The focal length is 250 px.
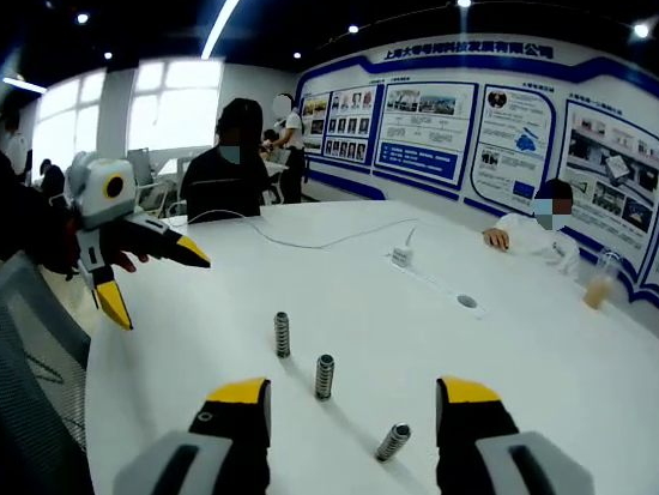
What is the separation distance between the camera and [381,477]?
0.14 m

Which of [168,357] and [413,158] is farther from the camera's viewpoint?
[413,158]

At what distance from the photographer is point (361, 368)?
10.22 inches

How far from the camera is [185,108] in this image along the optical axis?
3.41 metres

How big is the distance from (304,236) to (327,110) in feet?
11.93

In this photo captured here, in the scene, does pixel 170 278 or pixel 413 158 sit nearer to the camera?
pixel 170 278

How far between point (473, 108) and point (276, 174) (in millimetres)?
1936

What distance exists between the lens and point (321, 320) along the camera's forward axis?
13.13 inches

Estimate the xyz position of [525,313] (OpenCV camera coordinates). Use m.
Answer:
(0.388, 0.127, 0.378)

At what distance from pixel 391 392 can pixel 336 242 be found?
40.9 centimetres

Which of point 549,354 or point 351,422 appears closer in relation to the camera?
point 351,422

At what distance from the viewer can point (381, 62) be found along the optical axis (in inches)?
99.03

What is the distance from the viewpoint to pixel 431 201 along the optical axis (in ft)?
7.73

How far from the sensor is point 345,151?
335.6 centimetres

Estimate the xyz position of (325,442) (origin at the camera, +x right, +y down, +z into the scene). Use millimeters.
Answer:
(-8, 168, 171)

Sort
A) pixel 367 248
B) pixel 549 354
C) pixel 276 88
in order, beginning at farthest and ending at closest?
pixel 276 88 > pixel 367 248 > pixel 549 354

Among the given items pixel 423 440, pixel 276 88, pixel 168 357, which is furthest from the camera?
pixel 276 88

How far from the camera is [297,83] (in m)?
4.32

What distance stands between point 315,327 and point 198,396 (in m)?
0.17

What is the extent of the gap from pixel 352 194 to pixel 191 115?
10.645 feet

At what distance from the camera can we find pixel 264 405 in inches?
3.29

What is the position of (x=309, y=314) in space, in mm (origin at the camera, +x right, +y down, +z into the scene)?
(-29, 93, 344)

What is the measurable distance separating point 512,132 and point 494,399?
2.26 m
